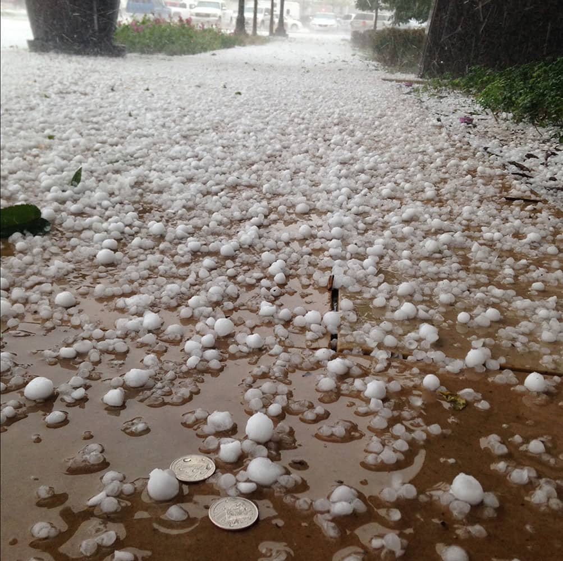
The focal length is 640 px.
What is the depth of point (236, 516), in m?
0.323
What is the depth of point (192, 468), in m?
0.345
